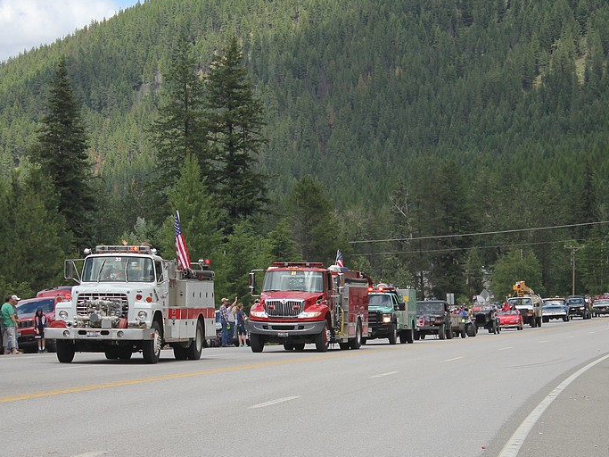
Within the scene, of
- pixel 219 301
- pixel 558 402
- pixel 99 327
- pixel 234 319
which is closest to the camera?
pixel 558 402

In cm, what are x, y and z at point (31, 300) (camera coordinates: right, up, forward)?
(-995, -263, 4347)

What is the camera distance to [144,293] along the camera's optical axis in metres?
29.3

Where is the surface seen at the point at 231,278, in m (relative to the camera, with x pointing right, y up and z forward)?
(-4.93, -3.41, 80.03)

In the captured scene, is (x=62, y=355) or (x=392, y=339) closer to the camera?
(x=62, y=355)

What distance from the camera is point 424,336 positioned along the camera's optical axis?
68.2m

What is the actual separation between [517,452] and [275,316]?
26.5 m

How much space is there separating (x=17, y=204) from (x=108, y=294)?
2005 inches

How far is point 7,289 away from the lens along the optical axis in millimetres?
64729

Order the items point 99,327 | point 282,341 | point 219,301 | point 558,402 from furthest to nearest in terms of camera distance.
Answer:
point 219,301 → point 282,341 → point 99,327 → point 558,402

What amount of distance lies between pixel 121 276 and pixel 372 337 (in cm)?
2347

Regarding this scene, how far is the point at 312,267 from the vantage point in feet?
137

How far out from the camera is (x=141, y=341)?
29677 millimetres

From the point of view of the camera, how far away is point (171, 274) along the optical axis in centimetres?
3111

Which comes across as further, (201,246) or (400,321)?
(201,246)

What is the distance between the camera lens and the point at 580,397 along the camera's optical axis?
21779 mm

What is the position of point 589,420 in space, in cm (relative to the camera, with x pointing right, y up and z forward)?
(423, -285, 1732)

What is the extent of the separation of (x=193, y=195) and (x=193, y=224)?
2700 millimetres

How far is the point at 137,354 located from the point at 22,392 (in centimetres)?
1708

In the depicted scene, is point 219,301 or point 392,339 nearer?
point 392,339

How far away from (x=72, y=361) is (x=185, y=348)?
340 centimetres

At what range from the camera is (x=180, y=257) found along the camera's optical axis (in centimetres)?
4293

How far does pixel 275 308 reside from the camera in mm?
39803
